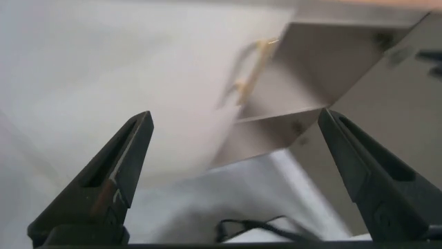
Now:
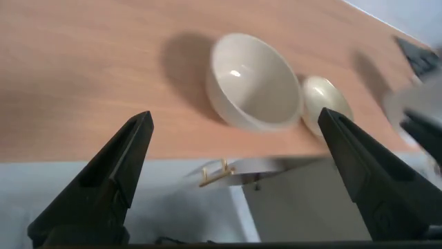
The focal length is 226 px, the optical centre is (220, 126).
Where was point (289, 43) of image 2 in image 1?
out of view
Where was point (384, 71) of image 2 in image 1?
out of view
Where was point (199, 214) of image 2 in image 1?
[247, 189]
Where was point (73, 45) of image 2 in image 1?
out of view
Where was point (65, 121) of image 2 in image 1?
out of view
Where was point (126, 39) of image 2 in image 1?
out of view
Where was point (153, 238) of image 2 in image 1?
[206, 221]
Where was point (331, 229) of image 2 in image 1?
[408, 140]
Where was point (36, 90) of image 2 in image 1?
out of view
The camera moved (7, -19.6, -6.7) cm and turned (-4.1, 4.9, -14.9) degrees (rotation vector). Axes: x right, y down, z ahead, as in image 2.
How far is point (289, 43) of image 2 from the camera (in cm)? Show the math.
In image 1: out of view, so can't triangulate
Depth: about 46.4 cm
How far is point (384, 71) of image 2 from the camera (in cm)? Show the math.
In image 1: out of view, so can't triangulate
Depth: about 67.4 cm
